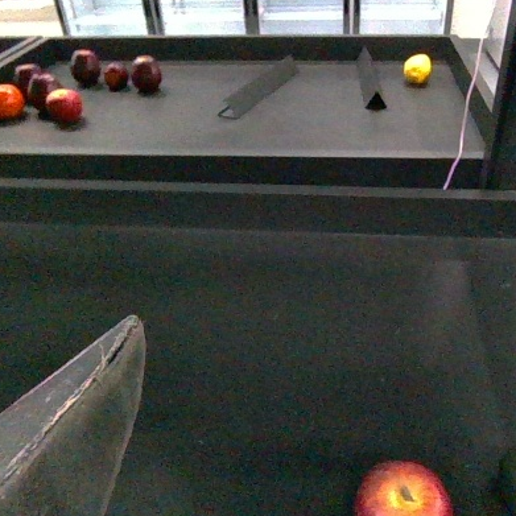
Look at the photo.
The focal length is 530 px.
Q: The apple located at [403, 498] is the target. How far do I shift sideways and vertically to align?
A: 59 millimeters to the right, then 325 millimeters down
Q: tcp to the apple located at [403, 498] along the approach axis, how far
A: Roughly 172 millimeters
